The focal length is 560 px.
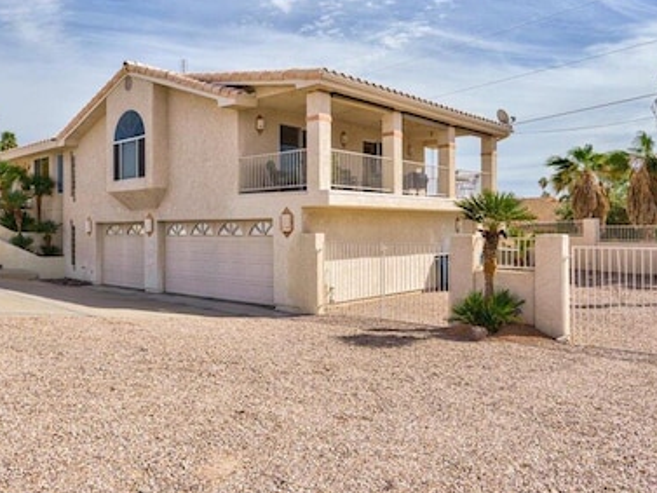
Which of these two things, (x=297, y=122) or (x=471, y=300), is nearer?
(x=471, y=300)

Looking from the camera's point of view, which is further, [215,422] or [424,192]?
[424,192]

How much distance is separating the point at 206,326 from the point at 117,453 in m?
6.99

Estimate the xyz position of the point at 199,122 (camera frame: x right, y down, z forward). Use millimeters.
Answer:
(-4053, -3876, 16951)

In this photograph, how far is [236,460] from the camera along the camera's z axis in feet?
17.3

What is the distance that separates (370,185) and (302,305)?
17.6 feet

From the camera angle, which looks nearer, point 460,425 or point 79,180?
point 460,425

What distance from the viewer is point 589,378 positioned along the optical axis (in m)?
8.96

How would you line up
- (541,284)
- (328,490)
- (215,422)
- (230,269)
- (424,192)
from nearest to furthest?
(328,490) → (215,422) → (541,284) → (230,269) → (424,192)

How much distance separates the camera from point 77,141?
2231 centimetres

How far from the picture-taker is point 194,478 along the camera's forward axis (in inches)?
191

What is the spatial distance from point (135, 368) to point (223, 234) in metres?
9.10

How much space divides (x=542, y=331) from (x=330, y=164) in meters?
6.37

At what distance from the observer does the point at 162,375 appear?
7.90 m

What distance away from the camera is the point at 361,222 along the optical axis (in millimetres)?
17159

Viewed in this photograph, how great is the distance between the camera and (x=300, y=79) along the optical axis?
14.3 meters

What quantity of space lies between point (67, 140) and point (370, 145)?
41.0 feet

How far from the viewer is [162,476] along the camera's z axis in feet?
15.9

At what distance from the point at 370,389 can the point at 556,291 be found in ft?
18.3

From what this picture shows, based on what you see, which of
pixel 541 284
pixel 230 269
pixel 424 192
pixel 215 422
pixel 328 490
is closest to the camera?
pixel 328 490

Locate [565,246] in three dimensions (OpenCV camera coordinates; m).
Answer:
(4.50, -0.03, 11.47)

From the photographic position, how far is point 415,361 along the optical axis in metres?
9.56

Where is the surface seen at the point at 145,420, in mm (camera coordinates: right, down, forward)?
(-2042, 1931, 6101)
